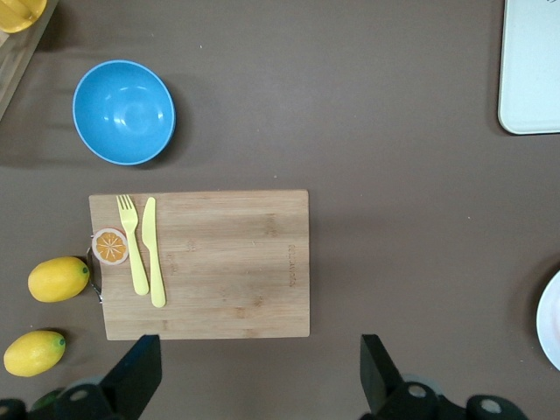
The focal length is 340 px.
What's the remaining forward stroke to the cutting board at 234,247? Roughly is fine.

36 centimetres.

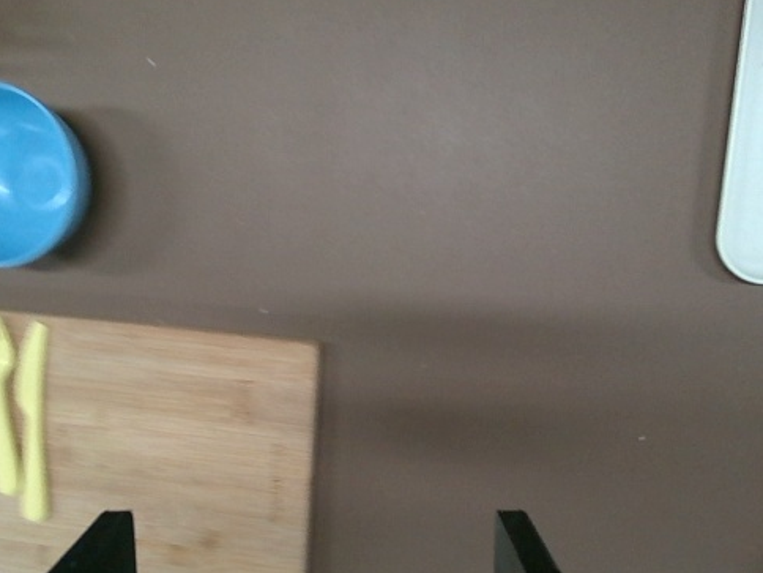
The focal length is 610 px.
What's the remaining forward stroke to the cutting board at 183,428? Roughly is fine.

33 centimetres.

